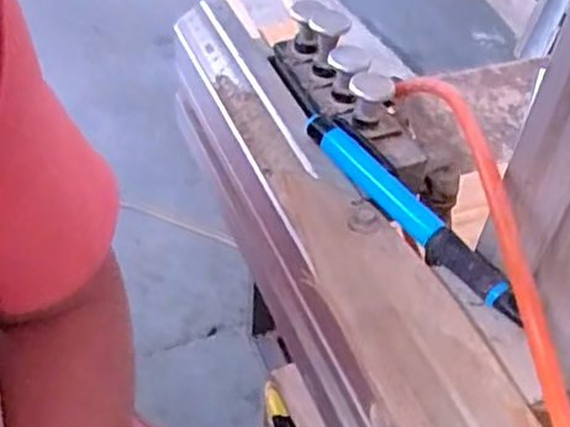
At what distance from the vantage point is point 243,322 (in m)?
1.536

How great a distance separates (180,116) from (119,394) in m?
1.564

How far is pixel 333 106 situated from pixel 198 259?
1353 mm

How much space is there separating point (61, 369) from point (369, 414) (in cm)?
20.1

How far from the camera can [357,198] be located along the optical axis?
0.293 meters

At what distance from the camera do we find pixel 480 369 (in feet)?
0.807

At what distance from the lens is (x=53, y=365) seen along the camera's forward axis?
0.401 metres

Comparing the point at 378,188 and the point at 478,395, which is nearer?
the point at 478,395

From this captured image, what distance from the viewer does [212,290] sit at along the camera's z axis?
159.8cm

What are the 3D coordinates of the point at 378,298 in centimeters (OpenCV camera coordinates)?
(3.3, 3.0, 26.3)

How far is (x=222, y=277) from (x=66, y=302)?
1.194m

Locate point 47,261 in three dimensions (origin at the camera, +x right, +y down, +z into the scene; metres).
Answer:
(-0.127, 0.025, 0.387)

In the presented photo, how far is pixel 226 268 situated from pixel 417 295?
1.340 meters

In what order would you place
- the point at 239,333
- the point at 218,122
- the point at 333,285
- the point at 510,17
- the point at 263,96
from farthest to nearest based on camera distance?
the point at 510,17 > the point at 218,122 > the point at 239,333 > the point at 263,96 > the point at 333,285

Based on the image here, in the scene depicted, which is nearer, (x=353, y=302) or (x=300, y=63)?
(x=353, y=302)

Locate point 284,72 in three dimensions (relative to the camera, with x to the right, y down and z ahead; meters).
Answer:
(0.000, -0.068, 0.348)

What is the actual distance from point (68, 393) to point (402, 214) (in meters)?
0.222

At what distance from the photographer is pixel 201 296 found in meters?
1.612

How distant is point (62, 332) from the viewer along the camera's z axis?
40.0 cm

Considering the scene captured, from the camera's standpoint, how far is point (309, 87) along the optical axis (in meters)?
0.338

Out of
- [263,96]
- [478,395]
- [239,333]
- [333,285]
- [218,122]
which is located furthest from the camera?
[218,122]

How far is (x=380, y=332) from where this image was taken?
256 millimetres

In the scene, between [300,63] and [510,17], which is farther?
[510,17]
